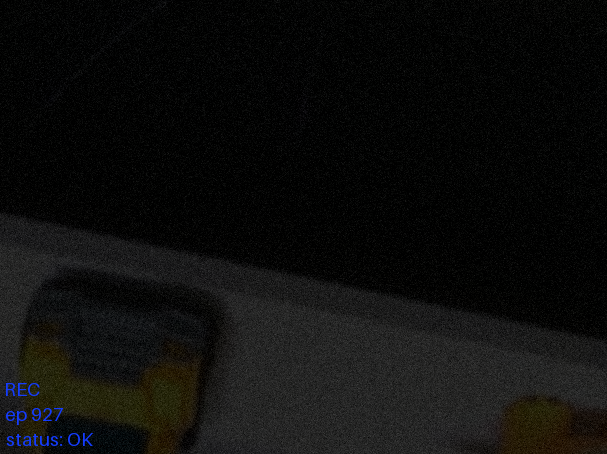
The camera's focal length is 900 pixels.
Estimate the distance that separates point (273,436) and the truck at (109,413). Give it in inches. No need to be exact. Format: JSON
{"answer_in": 5}

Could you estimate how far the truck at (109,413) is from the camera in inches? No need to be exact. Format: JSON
{"answer_in": 11}

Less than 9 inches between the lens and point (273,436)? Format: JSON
{"answer": false}

